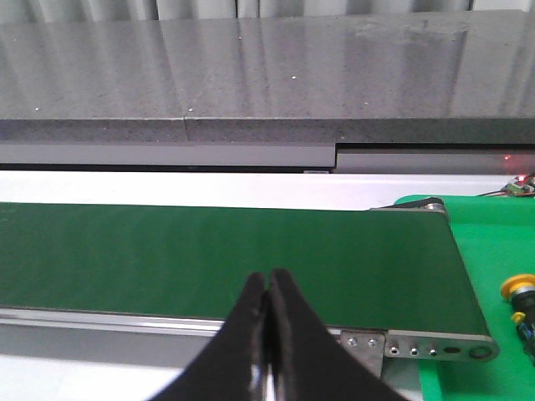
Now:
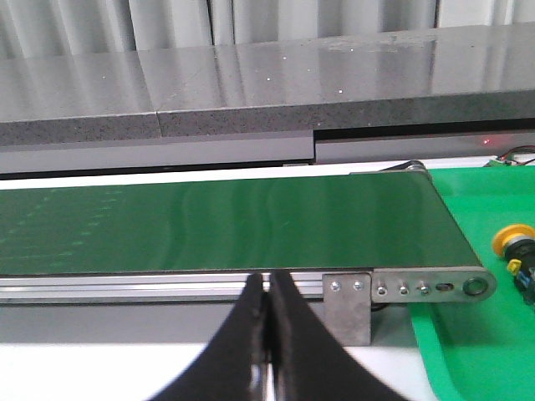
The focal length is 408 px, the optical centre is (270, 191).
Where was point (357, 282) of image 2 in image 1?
[372, 340]
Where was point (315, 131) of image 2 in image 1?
[338, 144]
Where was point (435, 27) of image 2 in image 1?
[469, 8]
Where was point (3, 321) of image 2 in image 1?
[52, 332]
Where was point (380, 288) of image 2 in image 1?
[393, 348]
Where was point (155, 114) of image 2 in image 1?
[183, 119]
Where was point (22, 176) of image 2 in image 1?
[54, 167]
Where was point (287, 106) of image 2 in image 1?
[312, 119]
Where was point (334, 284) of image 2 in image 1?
[351, 340]
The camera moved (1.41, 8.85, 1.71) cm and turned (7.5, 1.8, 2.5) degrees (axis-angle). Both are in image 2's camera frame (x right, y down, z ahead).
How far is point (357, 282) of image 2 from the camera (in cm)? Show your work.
In image 1: (372, 340)
Lens distortion: small
Corrected for the turn = (372, 340) rotated by (-7.5, -1.8, -2.5) degrees = (372, 398)
Parallax in y = 398 - 282 = 116 px
Pixels from centre = 398 - 191 = 207 px
Depth = (focal length · move down - pixels from centre · move ahead) / parallax = (408 · 8.85 - 207 · 1.71) / 116 = (3610.8 - 353.97) / 116 = 3256.83 / 116 = 28.1 cm
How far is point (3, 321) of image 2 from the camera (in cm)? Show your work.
In image 1: (52, 332)
Lens distortion: small
Corrected for the turn = (52, 332) rotated by (-7.5, -1.8, -2.5) degrees = (30, 409)
Parallax in y = 409 - 321 = 88 px
Pixels from centre = 409 - 191 = 218 px
Depth = (focal length · move down - pixels from centre · move ahead) / parallax = (408 · 8.85 - 218 · 1.71) / 88 = (3610.8 - 372.78) / 88 = 3238.02 / 88 = 36.8 cm
